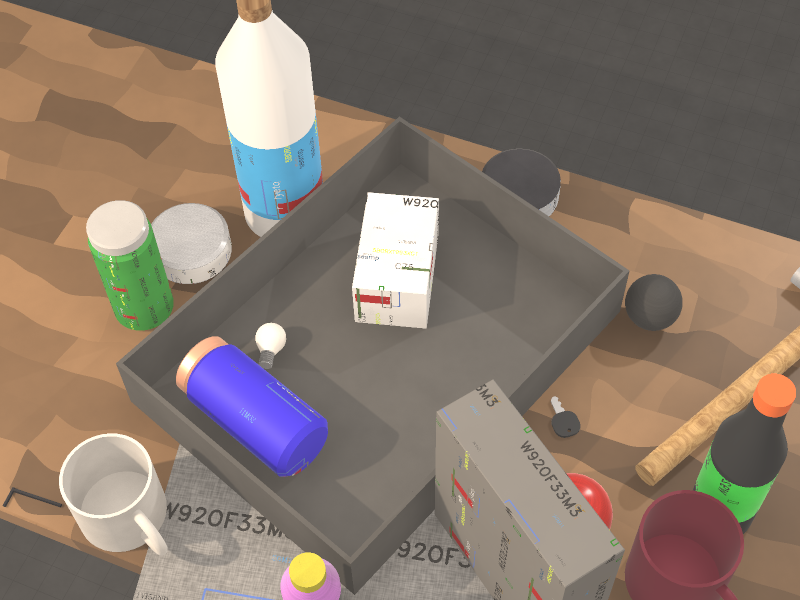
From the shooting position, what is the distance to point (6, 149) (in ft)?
4.792

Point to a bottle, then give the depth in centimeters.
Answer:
(749, 450), 106.5 centimeters

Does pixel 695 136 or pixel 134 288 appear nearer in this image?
pixel 134 288

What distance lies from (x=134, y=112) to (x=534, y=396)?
0.578 meters

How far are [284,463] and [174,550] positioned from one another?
0.131 m

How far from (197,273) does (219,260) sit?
0.027m

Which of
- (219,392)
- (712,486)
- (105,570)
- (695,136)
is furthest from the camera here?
(695,136)

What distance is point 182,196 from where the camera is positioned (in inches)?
55.94

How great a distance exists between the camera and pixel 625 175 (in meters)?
2.243

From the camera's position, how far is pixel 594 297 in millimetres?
1337

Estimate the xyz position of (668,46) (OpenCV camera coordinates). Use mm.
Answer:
(496, -468, 2404)

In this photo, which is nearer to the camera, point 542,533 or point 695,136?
point 542,533

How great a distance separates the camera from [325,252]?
1.373 m

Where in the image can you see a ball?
[653,302]

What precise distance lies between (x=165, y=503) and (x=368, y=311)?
0.273 metres

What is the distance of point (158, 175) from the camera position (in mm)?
1437

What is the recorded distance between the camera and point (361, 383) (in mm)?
1286

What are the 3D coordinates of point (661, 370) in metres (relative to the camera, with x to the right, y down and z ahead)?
(0.260, 0.070, 1.294)

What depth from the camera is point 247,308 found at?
1.336 meters
